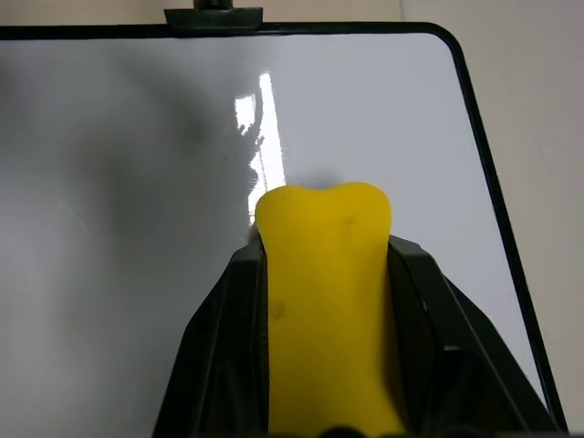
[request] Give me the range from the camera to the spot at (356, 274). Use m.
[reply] Approx. 0.085 m
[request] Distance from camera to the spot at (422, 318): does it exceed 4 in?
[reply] No
